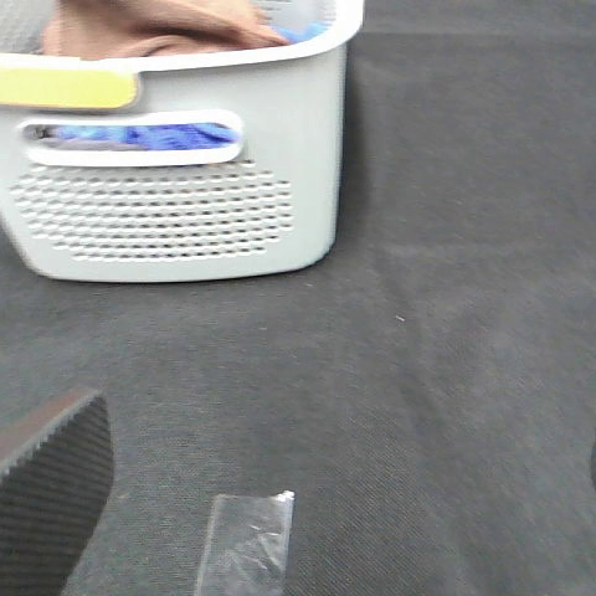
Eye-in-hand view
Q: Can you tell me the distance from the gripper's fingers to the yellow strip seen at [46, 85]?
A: 233 mm in a straight line.
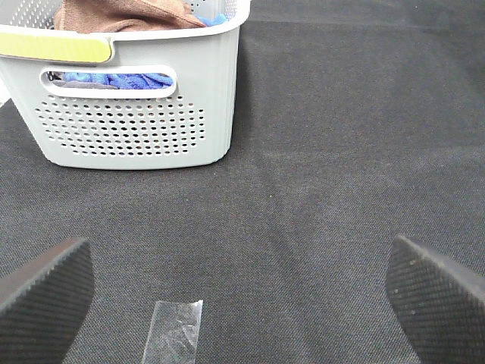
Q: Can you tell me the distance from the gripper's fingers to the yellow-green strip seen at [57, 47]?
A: 242 mm in a straight line.
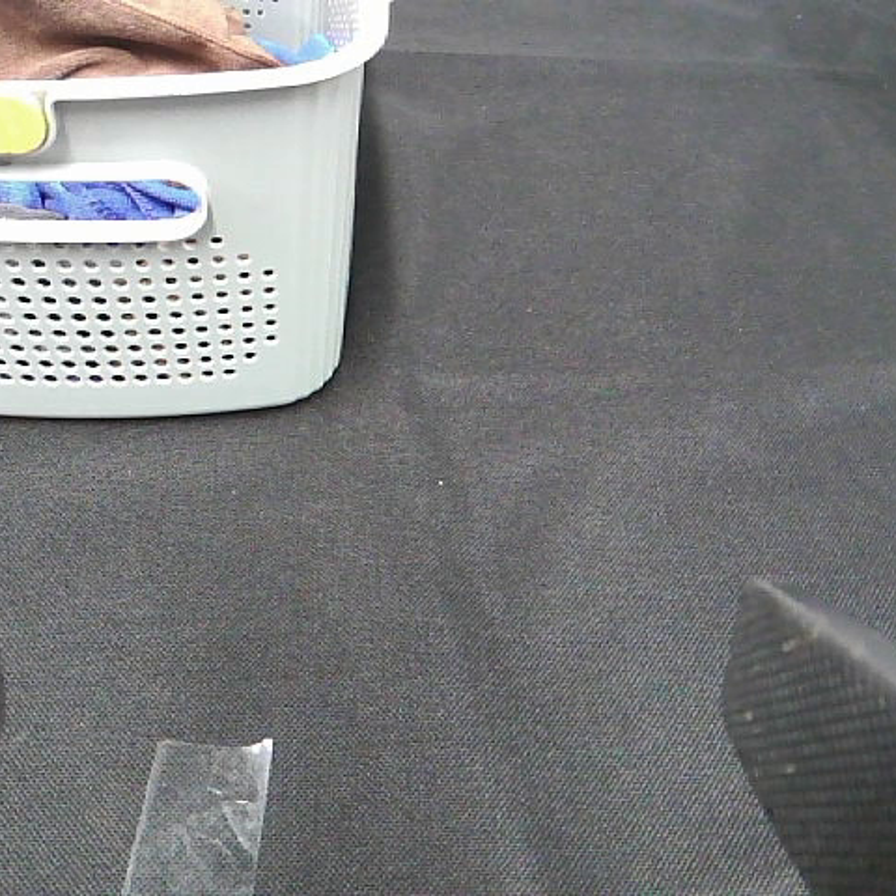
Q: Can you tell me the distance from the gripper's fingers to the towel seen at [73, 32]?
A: 432 mm in a straight line.
